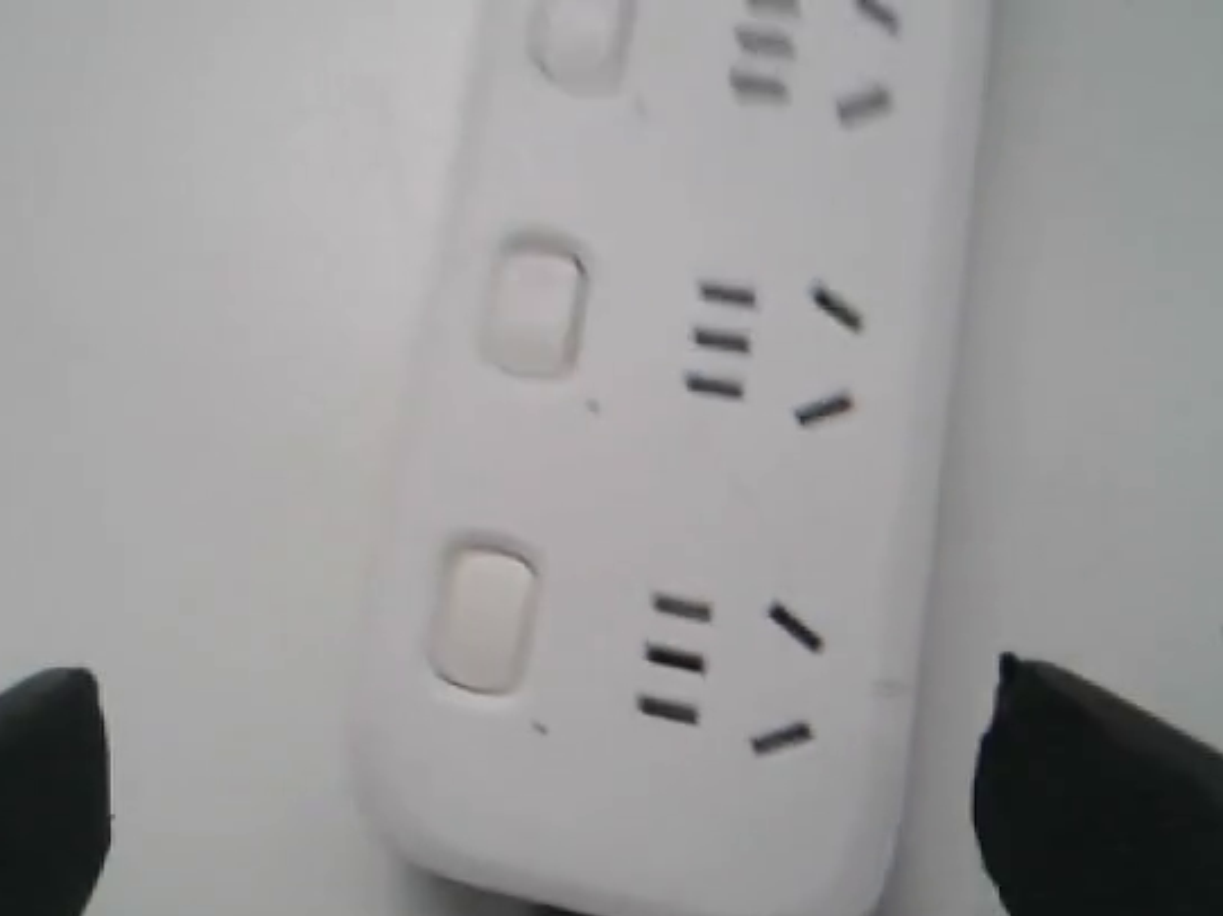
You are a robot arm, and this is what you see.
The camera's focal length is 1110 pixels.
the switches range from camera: 5.8 inches
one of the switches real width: 0.5 inches
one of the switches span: 0.7 inches
